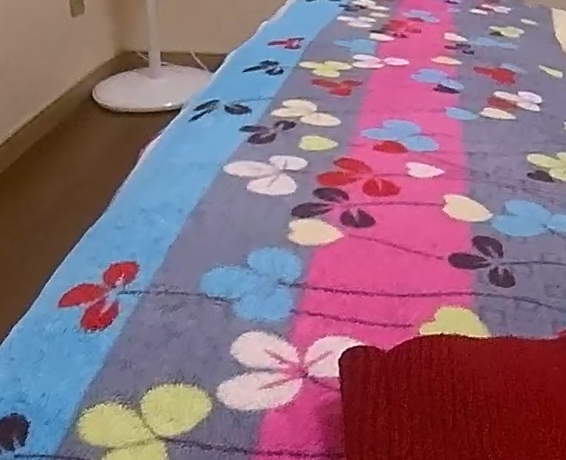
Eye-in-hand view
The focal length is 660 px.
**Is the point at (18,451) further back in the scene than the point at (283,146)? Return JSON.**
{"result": false}

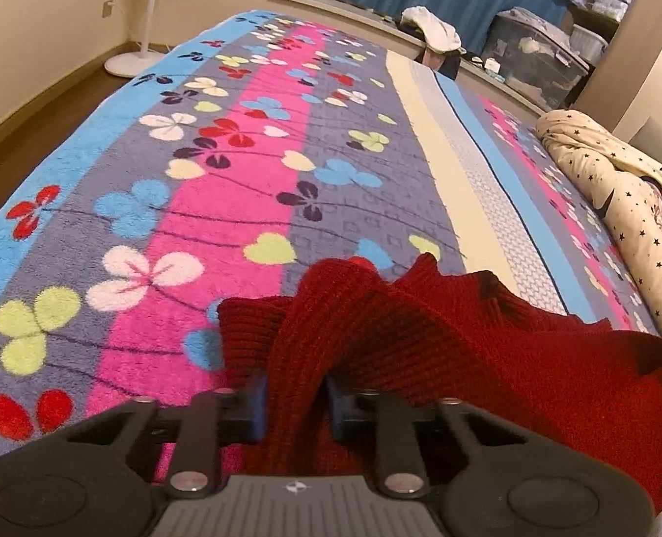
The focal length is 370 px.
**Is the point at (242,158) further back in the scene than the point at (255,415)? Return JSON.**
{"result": true}

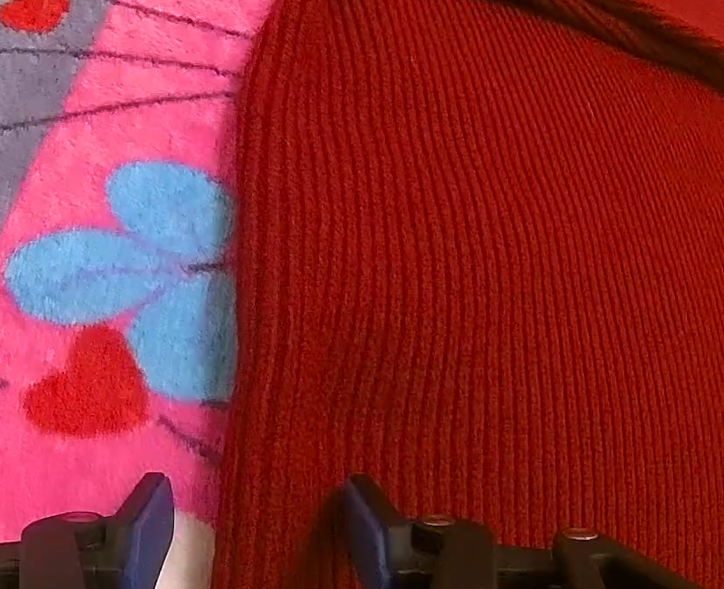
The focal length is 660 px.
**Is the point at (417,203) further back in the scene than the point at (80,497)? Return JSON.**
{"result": true}

